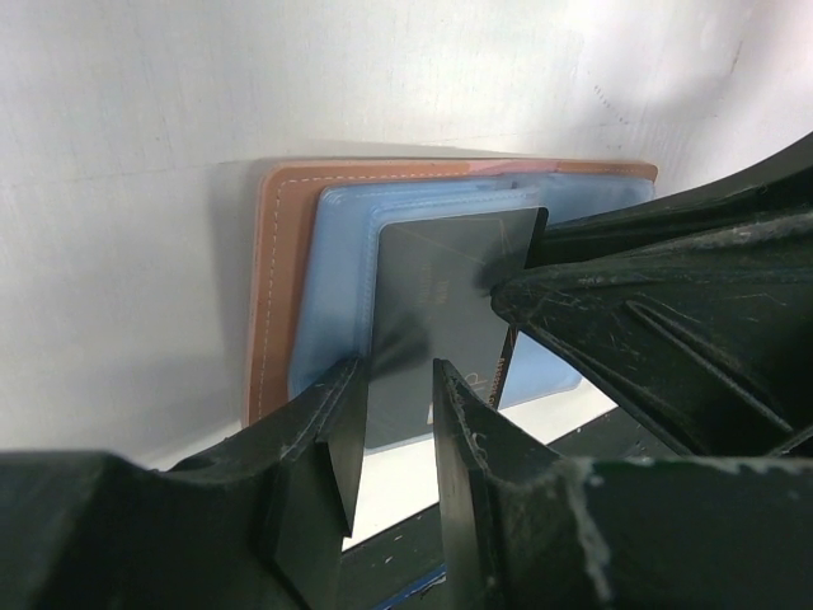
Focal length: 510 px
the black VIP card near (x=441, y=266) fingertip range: 3.2 cm.
